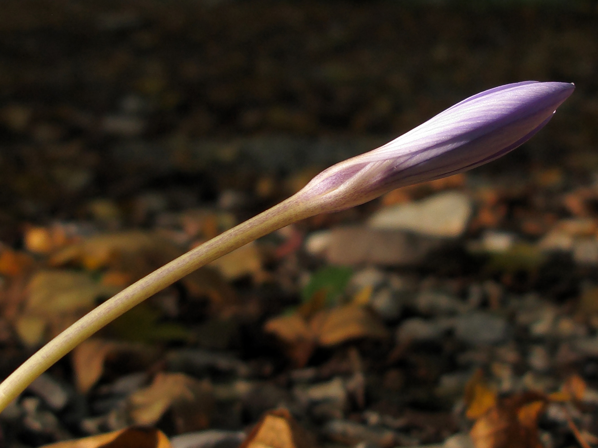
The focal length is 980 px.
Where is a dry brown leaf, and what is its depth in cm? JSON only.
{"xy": [119, 252], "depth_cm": 39.4}
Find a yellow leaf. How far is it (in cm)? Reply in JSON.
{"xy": [174, 399], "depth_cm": 31.0}
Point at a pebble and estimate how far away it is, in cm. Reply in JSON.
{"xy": [377, 247], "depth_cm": 45.6}
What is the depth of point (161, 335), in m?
0.356
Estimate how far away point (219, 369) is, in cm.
35.4
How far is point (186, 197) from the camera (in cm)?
57.7
